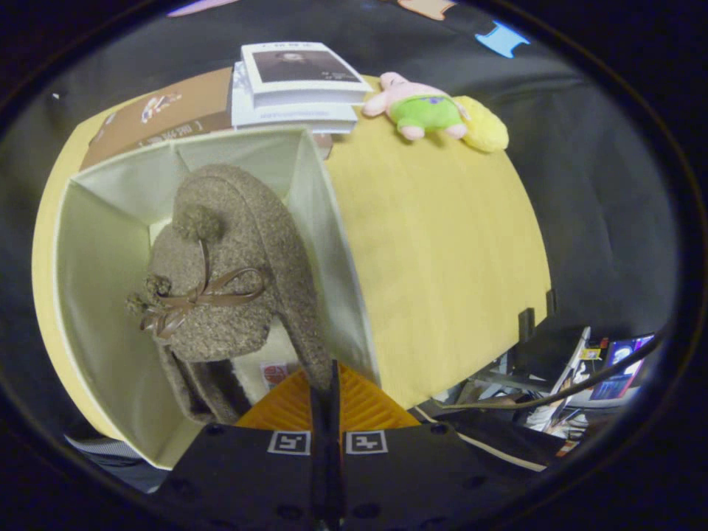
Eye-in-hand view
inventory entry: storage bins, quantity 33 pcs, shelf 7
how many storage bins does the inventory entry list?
the entry lists 33 pcs of storage bins.
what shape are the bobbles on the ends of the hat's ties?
round, like little balls
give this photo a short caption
woolly hat in a fabric bin
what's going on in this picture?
a gripper is holding part of a grey-brown knitted hat over an open, light-colored bin on a yellow table, with books and a soft toy nearby.
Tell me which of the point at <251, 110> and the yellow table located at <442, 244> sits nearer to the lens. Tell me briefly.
The point at <251, 110> is in front.
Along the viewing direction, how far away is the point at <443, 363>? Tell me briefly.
Maybe 13.3 inches.
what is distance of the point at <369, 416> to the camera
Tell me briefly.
That's 3.1 inches.
